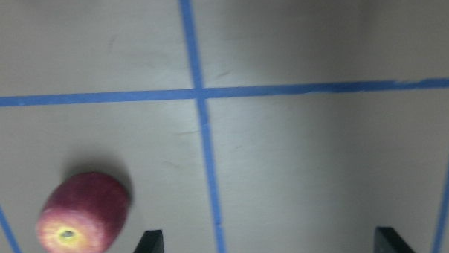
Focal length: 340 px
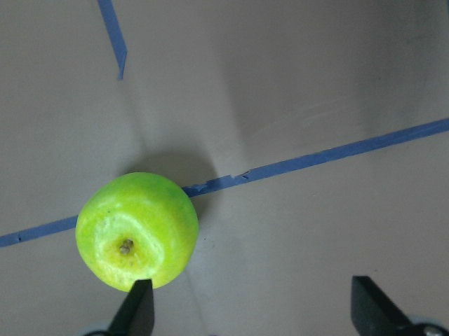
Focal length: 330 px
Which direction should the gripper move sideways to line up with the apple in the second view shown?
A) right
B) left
B)
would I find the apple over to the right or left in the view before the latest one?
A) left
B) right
A)
